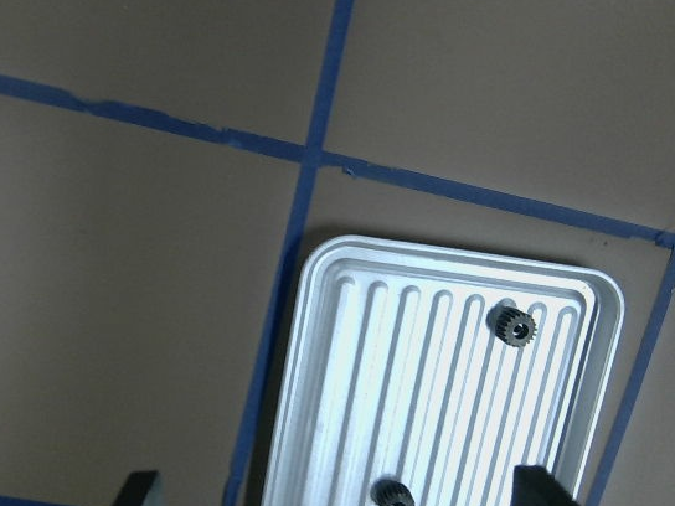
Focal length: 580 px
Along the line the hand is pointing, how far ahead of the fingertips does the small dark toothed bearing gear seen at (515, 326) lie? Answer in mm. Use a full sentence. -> The remaining forward travel before the fingers are even with the small dark toothed bearing gear seen at (515, 326) is 188 mm.
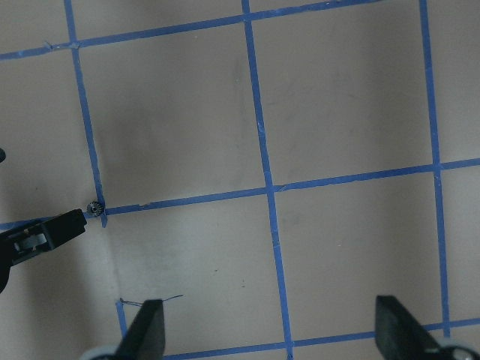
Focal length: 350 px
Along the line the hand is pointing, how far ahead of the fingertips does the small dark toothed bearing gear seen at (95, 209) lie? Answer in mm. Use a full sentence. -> The remaining forward travel before the fingers are even with the small dark toothed bearing gear seen at (95, 209) is 346 mm.
